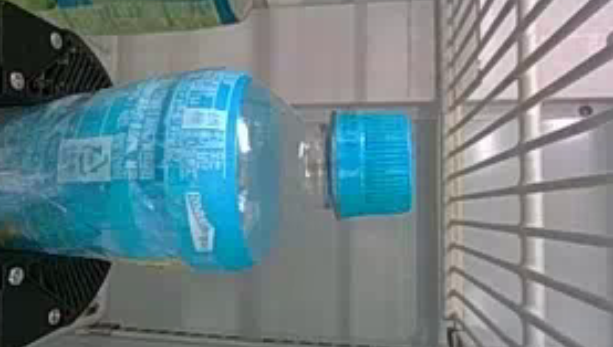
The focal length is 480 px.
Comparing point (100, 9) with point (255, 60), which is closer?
point (100, 9)

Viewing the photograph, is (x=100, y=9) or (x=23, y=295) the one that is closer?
(x=23, y=295)

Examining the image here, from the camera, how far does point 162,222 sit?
0.12 m

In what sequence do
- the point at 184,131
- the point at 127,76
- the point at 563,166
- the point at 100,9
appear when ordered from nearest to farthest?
1. the point at 184,131
2. the point at 100,9
3. the point at 563,166
4. the point at 127,76

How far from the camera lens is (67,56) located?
0.497 ft

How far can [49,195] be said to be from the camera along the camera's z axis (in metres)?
0.13

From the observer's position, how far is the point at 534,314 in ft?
0.64

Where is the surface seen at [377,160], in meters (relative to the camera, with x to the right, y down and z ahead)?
(0.020, -0.004, 0.141)

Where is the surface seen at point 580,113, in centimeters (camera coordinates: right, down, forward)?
(20.9, -4.6, 38.4)

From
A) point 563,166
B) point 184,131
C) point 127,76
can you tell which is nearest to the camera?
point 184,131

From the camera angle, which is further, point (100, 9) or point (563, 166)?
point (563, 166)

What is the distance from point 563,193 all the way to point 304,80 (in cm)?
21.6

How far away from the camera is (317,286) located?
1.269ft

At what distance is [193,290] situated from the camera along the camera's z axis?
1.294ft

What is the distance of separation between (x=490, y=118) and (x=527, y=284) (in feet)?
0.66

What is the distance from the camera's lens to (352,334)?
379 millimetres

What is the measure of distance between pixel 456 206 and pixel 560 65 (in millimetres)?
134

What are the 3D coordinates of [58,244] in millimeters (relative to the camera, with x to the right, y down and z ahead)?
(-74, 21, 138)

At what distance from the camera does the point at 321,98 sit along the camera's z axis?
1.289 ft

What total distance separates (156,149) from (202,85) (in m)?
0.02

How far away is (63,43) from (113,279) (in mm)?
294

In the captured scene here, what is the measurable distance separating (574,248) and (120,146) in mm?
356

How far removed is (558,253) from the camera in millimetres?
376
